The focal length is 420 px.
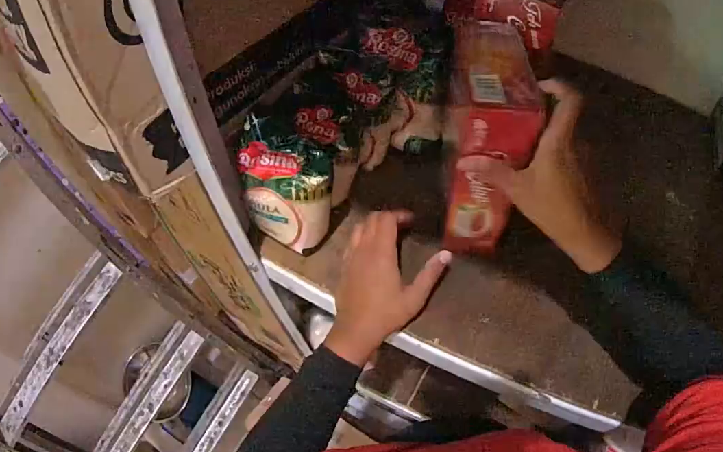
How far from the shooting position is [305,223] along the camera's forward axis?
1.377 feet

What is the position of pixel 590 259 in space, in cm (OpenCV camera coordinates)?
(18.0, 2.9, 29.9)

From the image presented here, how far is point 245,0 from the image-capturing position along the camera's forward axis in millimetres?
316

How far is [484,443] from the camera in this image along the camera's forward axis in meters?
0.297

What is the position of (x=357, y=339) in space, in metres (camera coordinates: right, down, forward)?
(-0.005, 0.105, 0.379)

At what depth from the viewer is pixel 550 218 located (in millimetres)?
305

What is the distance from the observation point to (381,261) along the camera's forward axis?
396 mm

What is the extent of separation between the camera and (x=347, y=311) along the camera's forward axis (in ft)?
1.303

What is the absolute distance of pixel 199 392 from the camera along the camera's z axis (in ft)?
4.531

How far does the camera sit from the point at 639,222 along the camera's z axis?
42.3cm

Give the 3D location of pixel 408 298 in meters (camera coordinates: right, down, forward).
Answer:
(0.043, 0.067, 0.386)

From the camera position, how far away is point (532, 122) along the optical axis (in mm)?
300
